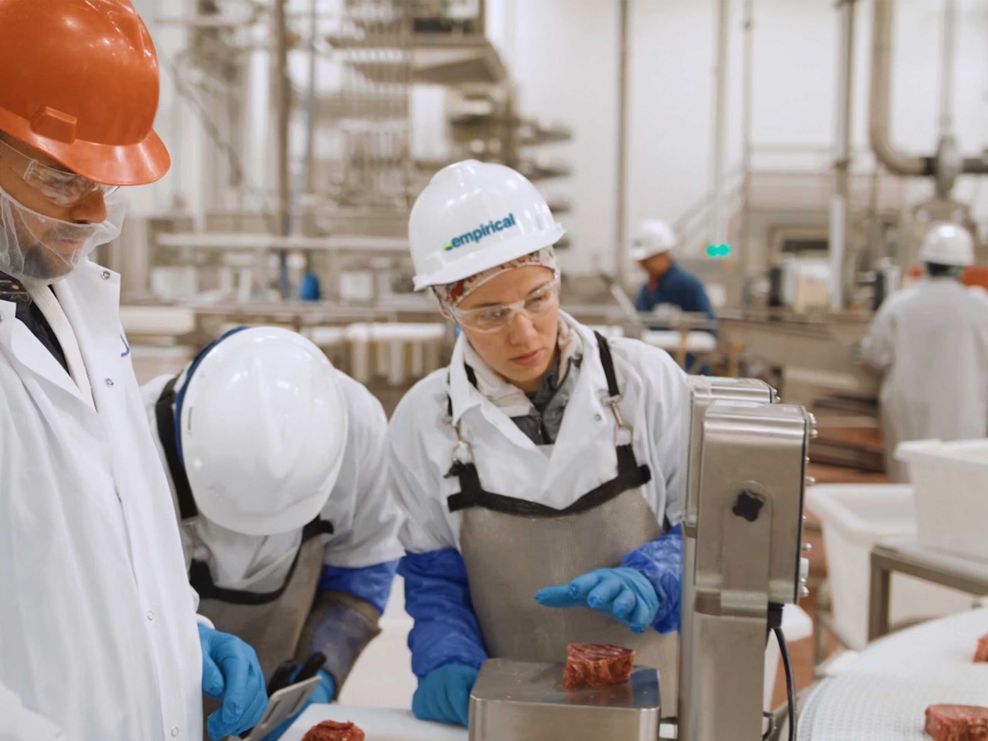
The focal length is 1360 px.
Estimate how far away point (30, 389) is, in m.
1.621
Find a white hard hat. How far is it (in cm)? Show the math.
Position in the image: (260, 430)
Edge pixels: (260, 327), (262, 535)
Apparent size = √((262 - 260)² + (535 - 327)²) = 208 px
Real size ≈ 29.6 cm
Distance = focal length × real size / apparent size = 1360 × 29.6 / 208 = 193.5 cm
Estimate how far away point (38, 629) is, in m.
1.590
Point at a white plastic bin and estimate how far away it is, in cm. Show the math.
Position in the image: (854, 553)
Edge pixels: (838, 484), (901, 620)
Apparent size = √((901 - 838)² + (620 - 484)²) = 150 px
Real size ≈ 34.0 cm
Distance = focal length × real size / apparent size = 1360 × 34.0 / 150 = 308.3 cm
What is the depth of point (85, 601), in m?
1.618
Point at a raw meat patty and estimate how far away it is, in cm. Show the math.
Position in the image: (596, 665)
Edge pixels: (563, 670), (633, 660)
Apparent size = √((633 - 563)² + (670 - 660)²) = 71 px
Real size ≈ 8.8 cm
Distance = focal length × real size / apparent size = 1360 × 8.8 / 71 = 168.6 cm
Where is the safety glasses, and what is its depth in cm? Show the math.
Position in the image: (509, 310)
Edge pixels: (457, 323), (558, 295)
Apparent size = √((558 - 457)² + (323 - 295)²) = 105 px
Real size ≈ 15.7 cm
Distance = focal length × real size / apparent size = 1360 × 15.7 / 105 = 203.4 cm
